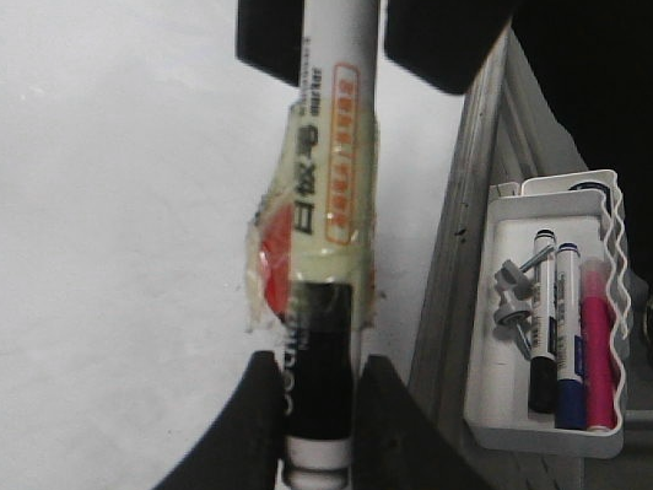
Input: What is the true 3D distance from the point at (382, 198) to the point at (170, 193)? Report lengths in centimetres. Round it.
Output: about 9 cm
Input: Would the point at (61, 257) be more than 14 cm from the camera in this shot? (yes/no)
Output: yes
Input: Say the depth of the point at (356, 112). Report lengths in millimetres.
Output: about 112 mm
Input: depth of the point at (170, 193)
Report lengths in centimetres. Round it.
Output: about 22 cm
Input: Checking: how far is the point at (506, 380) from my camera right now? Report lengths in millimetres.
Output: about 395 mm
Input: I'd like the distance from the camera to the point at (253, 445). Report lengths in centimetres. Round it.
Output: about 8 cm
